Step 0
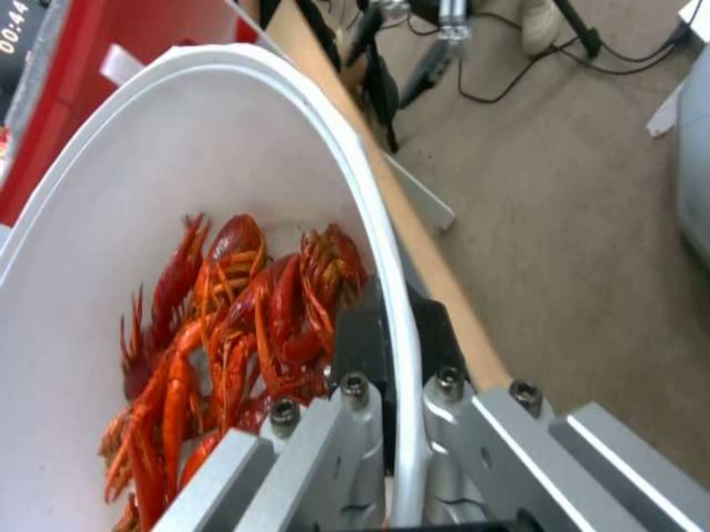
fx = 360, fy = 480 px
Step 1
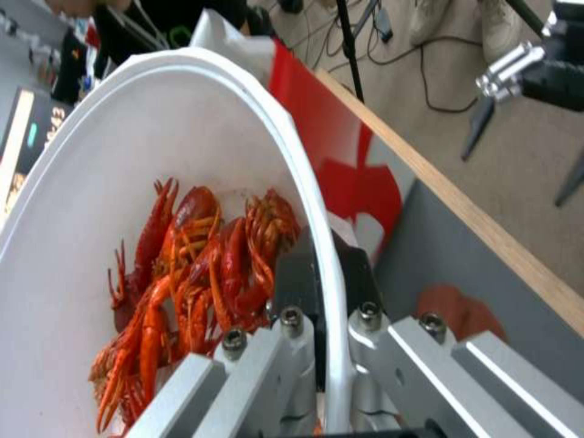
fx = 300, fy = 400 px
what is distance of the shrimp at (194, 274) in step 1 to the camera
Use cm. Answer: 18.6cm
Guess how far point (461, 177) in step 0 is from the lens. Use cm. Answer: 126.3cm
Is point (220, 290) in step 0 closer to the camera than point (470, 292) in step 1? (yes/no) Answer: Yes
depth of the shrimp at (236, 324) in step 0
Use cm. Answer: 18.6cm
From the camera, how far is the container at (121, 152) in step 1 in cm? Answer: 21.3cm
